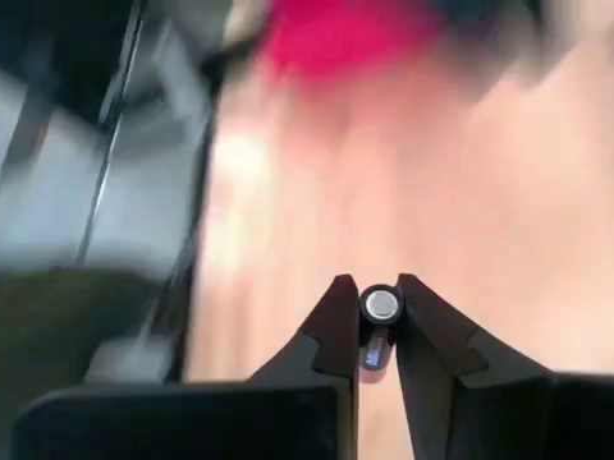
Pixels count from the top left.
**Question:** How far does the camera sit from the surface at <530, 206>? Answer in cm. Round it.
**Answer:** 37 centimetres

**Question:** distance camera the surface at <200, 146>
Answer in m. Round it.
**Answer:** 0.68 metres

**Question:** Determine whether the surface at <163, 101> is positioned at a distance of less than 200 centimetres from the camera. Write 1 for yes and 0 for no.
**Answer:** 1

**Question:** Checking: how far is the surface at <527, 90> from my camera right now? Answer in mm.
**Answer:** 415 millimetres

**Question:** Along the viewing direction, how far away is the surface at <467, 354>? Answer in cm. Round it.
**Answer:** 6 centimetres

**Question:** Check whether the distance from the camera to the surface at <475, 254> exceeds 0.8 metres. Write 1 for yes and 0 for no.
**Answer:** 0

